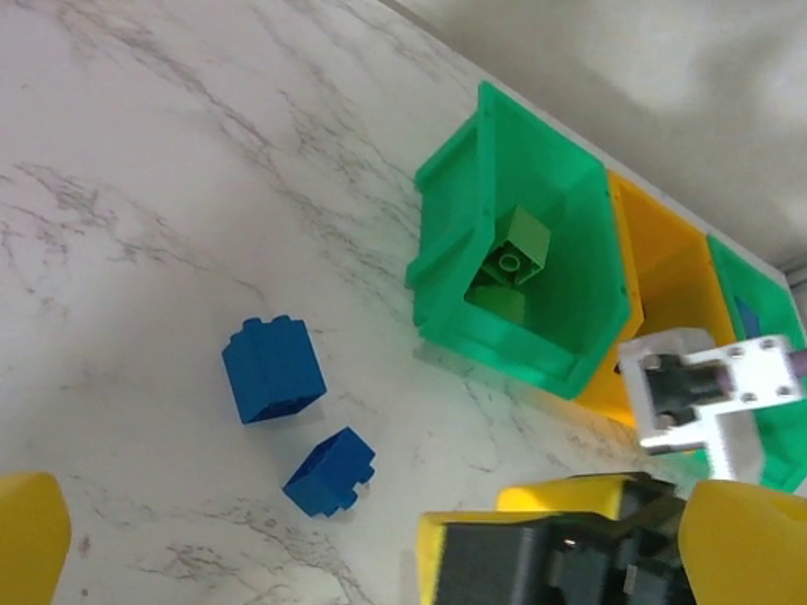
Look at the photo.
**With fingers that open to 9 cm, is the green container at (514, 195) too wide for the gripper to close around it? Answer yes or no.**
Yes

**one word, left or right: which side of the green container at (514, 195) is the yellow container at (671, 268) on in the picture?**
Right

